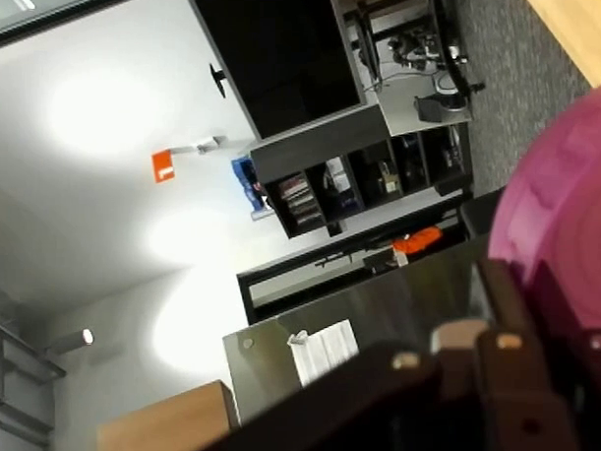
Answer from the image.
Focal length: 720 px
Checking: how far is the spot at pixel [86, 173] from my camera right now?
4872 mm, roughly.

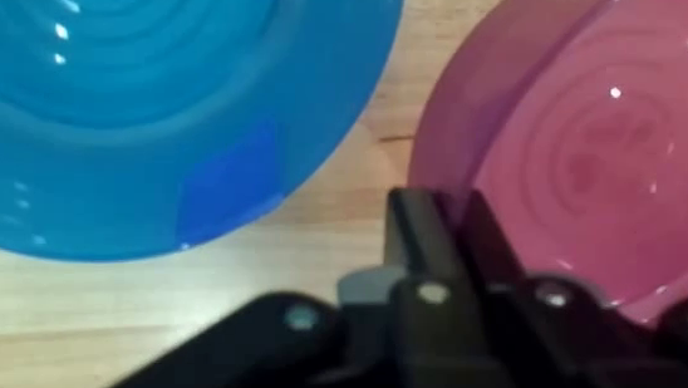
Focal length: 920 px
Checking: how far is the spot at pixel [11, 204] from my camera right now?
210 mm, roughly.

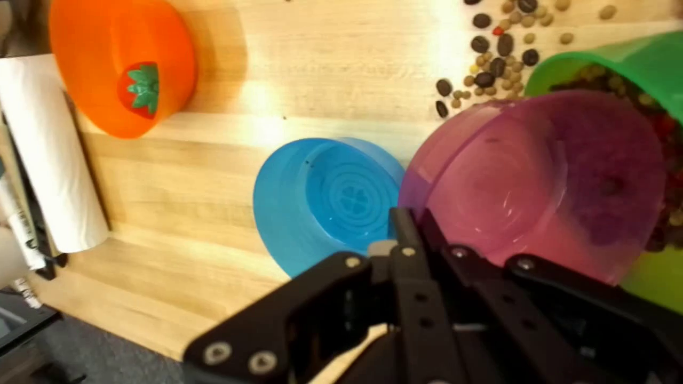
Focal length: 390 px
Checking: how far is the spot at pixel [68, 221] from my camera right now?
418 mm, roughly.

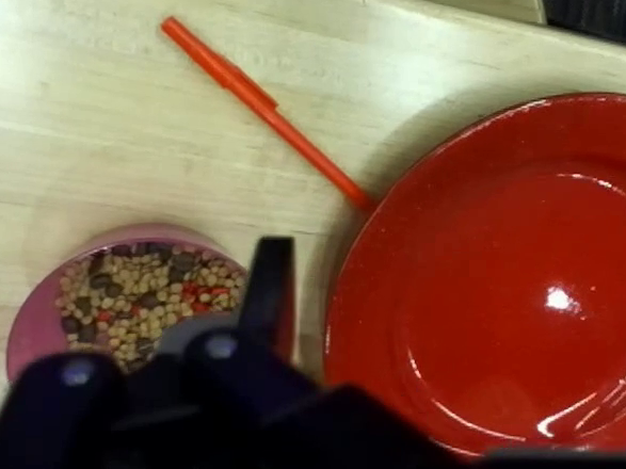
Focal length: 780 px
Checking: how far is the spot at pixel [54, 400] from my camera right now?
103 mm, roughly.

